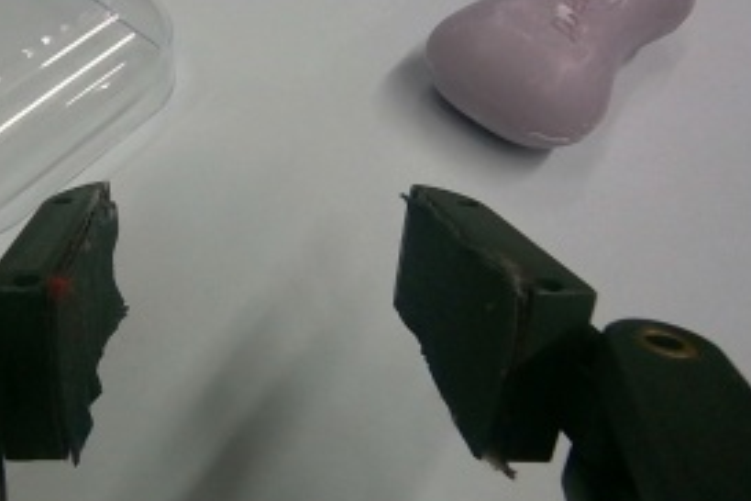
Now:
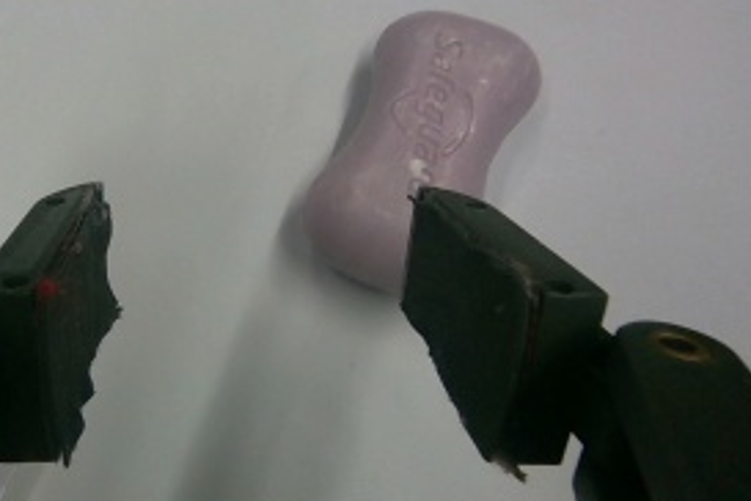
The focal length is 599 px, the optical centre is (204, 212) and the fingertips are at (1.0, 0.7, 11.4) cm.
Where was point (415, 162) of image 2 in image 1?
[562, 7]
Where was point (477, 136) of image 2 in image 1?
[628, 8]
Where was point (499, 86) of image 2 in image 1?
out of view
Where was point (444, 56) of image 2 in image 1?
out of view
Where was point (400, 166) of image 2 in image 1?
[547, 5]
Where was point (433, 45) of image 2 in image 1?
out of view
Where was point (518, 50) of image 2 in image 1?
out of view
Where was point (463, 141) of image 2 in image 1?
[614, 6]
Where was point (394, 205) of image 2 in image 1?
[536, 30]
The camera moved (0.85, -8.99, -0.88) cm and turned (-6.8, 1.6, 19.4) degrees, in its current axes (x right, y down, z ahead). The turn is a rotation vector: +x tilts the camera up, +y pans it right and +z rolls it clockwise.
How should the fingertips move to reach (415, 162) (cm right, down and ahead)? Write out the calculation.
Same point in image 1: (562, 7)
Lens distortion: small
Corrected for the turn = (562, 7) rotated by (6.8, -1.6, -19.4) degrees = (457, -183)
Parallax in y = -183 - 162 = -345 px
Pixels from centre = -183 - 212 = -395 px
Depth = (focal length * move down - pixels from centre * move ahead) / parallax = (599 * (-8.99) - (-395) * (-0.88)) / (-345) = (-5385.01 - 347.6) / (-345) = -5732.61 / (-345) = 16.6 cm
Right of the camera = (x - centre x) * depth / focal length = (415 - 204) * 16.6 / 599 = 5.8 cm
Down from the camera = (y - centre y) * depth / focal length = (162 - 212) * 16.6 / 599 = -1.4 cm
Offset = (right, down, depth) - fingertips = (5.8, -1.4, 16.6) - (1.0, 0.7, 11.4) = (4.8, -2.1, 5.2) cm
Would the fingertips close on that exact spot? no
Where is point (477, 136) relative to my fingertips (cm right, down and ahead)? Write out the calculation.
Same point in image 1: (628, 8)
Lens distortion: small
Corrected for the turn = (628, 8) rotated by (6.8, -1.6, -19.4) degrees = (522, -205)
Parallax in y = -205 - 136 = -341 px
Pixels from centre = -205 - 212 = -417 px
Depth = (focal length * move down - pixels from centre * move ahead) / parallax = (599 * (-8.99) - (-417) * (-0.88)) / (-341) = (-5385.01 - 366.96) / (-341) = -5751.97 / (-341) = 16.9 cm
Right of the camera = (x - centre x) * depth / focal length = (477 - 204) * 16.9 / 599 = 7.7 cm
Down from the camera = (y - centre y) * depth / focal length = (136 - 212) * 16.9 / 599 = -2.1 cm
Offset = (right, down, depth) - fingertips = (7.7, -2.1, 16.9) - (1.0, 0.7, 11.4) = (6.7, -2.8, 5.5) cm
Would the fingertips close on that exact spot? no
